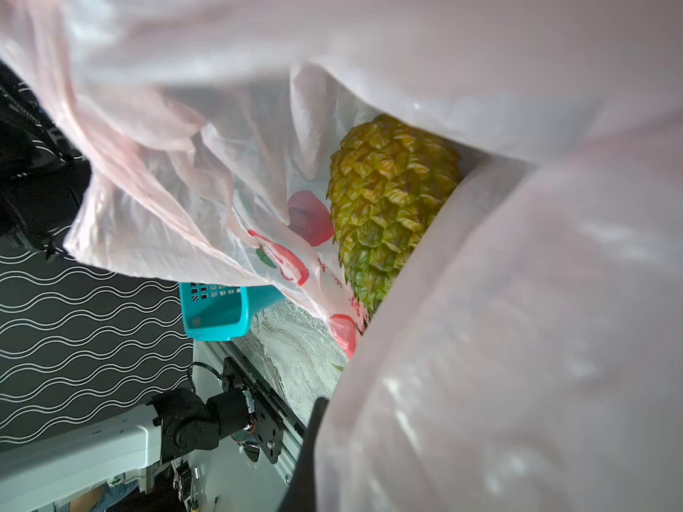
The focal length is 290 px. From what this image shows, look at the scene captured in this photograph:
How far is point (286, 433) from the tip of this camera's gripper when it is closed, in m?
0.407

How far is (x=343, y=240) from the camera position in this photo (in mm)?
133

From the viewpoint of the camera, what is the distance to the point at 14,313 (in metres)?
0.484

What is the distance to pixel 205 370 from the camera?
2.205ft

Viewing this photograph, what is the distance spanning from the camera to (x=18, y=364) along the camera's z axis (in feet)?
1.652

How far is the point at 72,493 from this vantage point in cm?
33.5

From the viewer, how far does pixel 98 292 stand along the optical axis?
0.560 m

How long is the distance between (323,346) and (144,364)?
1.763 feet

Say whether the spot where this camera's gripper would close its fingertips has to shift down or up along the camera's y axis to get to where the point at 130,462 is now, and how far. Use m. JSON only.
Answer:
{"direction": "down", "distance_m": 0.202}

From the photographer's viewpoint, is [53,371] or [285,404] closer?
[285,404]

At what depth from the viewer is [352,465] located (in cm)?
6.7

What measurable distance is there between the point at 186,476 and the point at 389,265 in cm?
96.1

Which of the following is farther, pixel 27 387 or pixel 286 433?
pixel 27 387

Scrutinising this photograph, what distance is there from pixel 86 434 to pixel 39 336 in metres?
0.294

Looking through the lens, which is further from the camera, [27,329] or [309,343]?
[27,329]

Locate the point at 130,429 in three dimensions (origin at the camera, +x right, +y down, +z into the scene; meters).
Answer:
(-0.280, 0.215, 0.374)

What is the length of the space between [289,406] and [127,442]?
8.19 inches

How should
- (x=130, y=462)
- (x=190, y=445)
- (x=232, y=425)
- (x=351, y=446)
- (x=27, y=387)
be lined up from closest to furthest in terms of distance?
(x=351, y=446) < (x=130, y=462) < (x=190, y=445) < (x=232, y=425) < (x=27, y=387)

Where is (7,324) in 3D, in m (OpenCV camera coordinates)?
(-0.579, 0.111, 0.481)

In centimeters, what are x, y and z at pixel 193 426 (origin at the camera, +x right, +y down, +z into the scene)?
(-21.8, 23.3, 41.8)

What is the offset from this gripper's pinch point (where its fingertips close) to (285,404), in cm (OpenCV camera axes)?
(-8.5, 16.2, 34.4)

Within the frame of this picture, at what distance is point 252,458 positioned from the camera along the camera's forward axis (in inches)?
19.84

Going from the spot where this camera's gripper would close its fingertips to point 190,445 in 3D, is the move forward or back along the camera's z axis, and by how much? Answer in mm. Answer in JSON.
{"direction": "forward", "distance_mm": 321}

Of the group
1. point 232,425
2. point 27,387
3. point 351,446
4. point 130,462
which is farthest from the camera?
point 27,387

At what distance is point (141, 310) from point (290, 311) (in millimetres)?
425

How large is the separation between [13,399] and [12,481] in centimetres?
33.4

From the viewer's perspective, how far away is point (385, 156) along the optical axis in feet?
0.392
